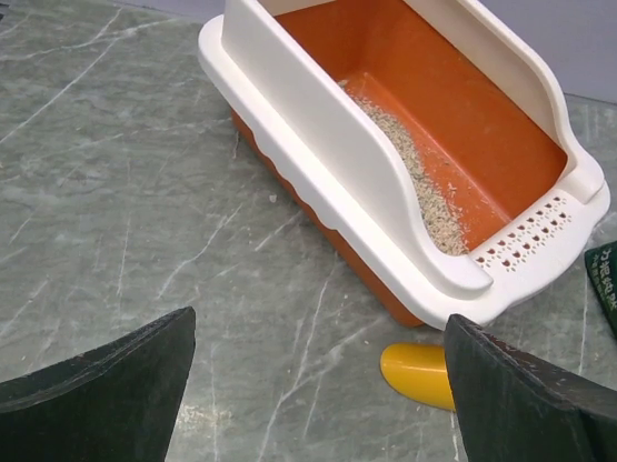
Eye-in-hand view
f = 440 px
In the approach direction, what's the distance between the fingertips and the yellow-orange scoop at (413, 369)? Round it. 4 inches
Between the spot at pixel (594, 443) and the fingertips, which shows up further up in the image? the fingertips
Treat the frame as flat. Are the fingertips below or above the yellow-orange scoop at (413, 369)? above
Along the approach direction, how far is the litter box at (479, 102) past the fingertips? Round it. 15 inches
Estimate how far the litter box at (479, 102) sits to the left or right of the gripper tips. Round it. right 7 inches
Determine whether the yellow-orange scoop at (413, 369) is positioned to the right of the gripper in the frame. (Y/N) Y
